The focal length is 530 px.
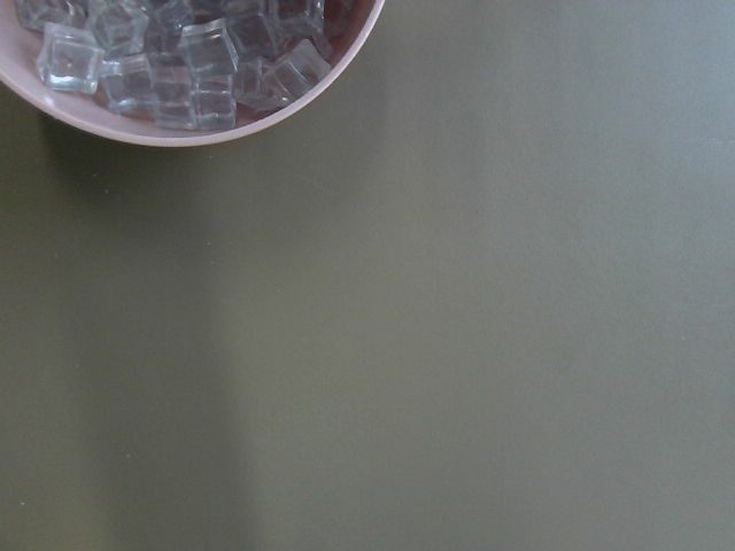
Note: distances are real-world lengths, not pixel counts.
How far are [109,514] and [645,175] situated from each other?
40.8 cm

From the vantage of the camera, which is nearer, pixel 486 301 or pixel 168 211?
pixel 168 211

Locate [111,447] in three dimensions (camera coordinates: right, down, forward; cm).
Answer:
(-16.1, 10.8, 33.2)

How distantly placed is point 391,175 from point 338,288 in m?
0.079

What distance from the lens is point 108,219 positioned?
0.319 meters

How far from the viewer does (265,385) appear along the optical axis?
1.105ft

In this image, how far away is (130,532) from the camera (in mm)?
338

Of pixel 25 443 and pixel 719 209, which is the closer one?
pixel 25 443

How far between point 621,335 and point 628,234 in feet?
0.221

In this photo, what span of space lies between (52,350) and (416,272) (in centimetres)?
22.9

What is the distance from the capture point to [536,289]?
13.64 inches

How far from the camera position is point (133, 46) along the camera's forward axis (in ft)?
0.846

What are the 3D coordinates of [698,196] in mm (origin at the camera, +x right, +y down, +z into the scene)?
(218, -51, 350)

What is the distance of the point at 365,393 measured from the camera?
34.3 centimetres

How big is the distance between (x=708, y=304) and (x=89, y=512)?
0.427 metres

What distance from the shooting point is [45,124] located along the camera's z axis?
311 mm

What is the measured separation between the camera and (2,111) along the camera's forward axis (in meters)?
0.308

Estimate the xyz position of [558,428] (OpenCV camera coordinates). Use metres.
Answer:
(0.128, 0.104, 0.357)

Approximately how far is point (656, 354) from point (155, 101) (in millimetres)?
345

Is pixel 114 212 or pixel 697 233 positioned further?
pixel 697 233

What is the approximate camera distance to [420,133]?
13.01 inches
